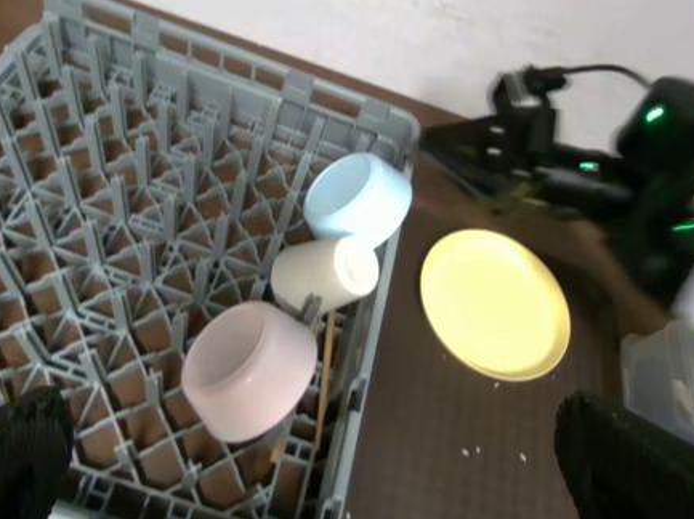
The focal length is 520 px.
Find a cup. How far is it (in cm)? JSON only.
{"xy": [249, 364], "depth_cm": 39.5}
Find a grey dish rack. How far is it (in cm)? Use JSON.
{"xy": [77, 218], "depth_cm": 54.8}
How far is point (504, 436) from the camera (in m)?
0.53
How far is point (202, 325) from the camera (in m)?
0.52
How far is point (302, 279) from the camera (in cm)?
48.8
